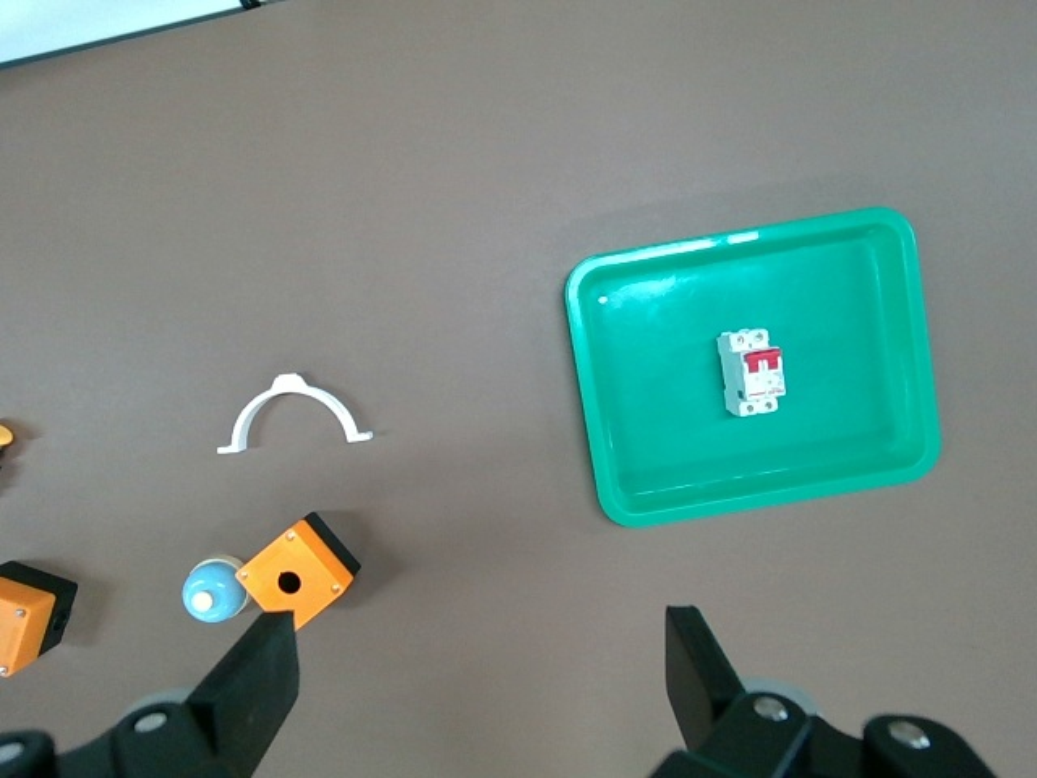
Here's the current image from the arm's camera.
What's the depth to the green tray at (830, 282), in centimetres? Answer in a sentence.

Seen from the camera, the green tray at (830, 282) lies at a depth of 61.0 cm.

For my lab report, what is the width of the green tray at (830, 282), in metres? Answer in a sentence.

The span of the green tray at (830, 282) from edge to edge is 0.328 m.

